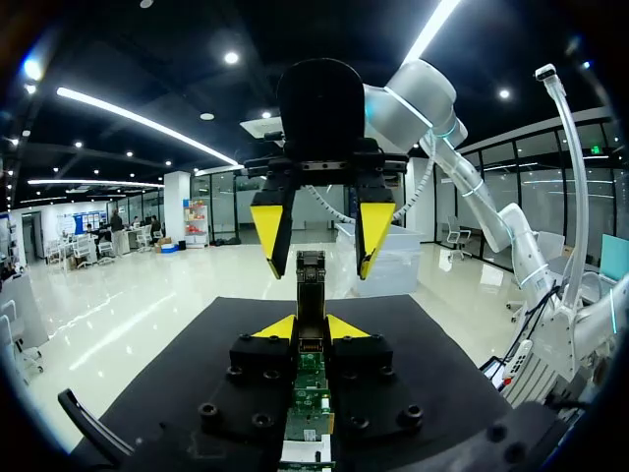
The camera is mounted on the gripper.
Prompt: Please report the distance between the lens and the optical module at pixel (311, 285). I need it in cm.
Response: Around 11 cm.

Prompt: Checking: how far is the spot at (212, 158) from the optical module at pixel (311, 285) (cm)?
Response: Around 605 cm.

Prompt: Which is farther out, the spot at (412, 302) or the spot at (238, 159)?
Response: The spot at (238, 159).

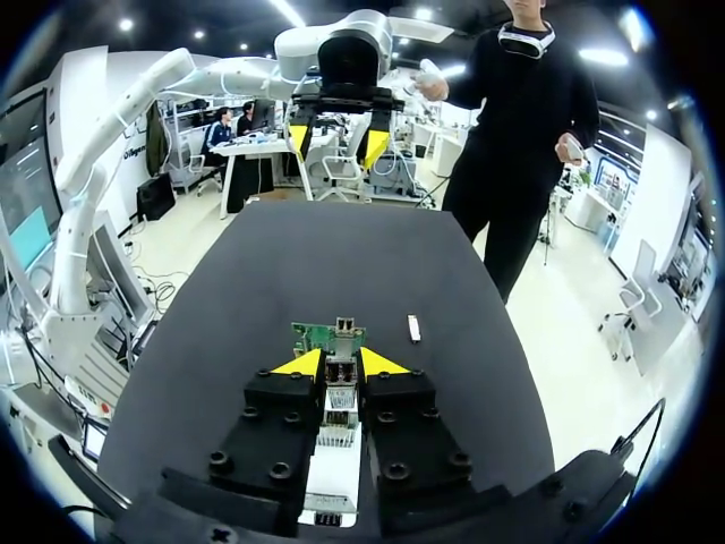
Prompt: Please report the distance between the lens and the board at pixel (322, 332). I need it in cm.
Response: Around 20 cm.

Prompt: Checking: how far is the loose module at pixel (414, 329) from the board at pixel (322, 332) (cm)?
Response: Around 22 cm.

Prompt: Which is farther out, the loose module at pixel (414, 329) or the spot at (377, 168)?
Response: The spot at (377, 168).

